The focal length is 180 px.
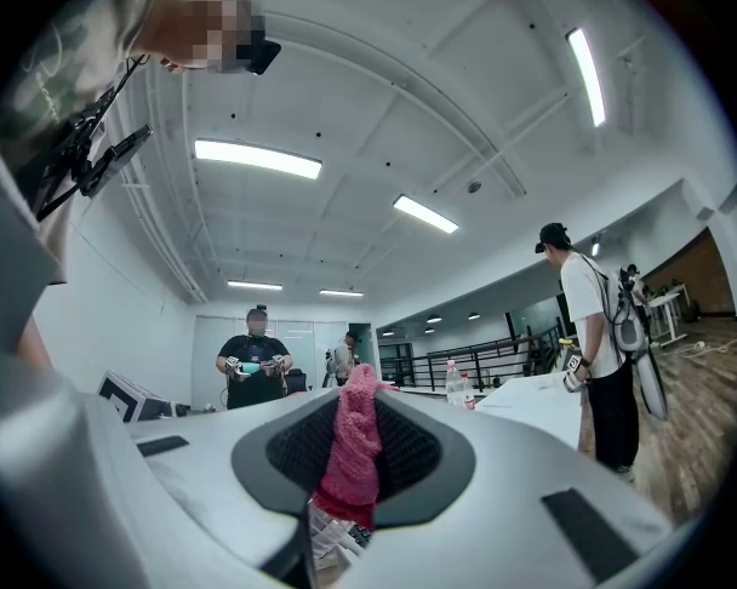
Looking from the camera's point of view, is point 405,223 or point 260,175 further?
point 405,223

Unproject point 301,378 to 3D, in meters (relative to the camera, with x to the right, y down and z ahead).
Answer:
(-1.484, 1.884, 3.687)

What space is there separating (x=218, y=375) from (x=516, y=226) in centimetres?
691.6

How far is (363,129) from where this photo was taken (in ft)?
5.704

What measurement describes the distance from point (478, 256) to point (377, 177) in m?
2.390

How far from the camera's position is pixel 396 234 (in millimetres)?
3860

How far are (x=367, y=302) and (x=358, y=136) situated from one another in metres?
4.771

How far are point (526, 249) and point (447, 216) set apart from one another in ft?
5.111

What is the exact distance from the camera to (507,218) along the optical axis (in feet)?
9.050

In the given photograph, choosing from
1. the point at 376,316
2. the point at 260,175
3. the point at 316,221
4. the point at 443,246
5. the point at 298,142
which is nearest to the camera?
the point at 298,142

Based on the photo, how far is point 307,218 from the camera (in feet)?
10.154

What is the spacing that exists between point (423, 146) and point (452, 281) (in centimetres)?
266.0

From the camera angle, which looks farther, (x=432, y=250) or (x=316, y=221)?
(x=432, y=250)

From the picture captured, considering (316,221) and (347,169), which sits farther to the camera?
(316,221)

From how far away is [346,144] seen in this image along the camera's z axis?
1921 millimetres

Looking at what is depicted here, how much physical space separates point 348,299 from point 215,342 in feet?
12.877

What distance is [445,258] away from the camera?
3.909 m

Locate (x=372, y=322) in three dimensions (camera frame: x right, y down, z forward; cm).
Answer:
(14.1, 93.5, 592.3)

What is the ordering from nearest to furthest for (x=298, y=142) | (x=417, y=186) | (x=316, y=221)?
1. (x=298, y=142)
2. (x=417, y=186)
3. (x=316, y=221)

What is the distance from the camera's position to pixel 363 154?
6.852ft

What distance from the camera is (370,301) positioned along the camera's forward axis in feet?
20.148

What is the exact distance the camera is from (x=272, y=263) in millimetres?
4105

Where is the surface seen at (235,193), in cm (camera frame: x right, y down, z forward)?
(-208.9, -161.7, 225.5)
